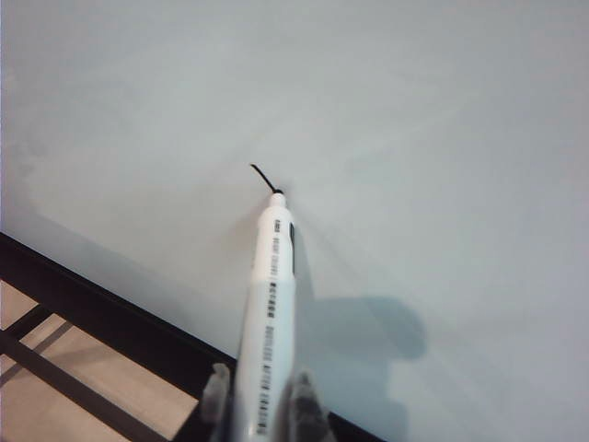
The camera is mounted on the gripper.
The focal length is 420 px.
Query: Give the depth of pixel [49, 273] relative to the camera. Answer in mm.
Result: 376 millimetres
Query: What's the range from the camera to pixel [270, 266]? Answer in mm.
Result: 126 millimetres
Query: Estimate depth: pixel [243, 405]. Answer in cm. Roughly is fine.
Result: 9 centimetres
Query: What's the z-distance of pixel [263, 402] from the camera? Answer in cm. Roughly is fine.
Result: 9 centimetres
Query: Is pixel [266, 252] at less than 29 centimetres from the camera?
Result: Yes
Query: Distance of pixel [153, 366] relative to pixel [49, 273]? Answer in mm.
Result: 143 millimetres
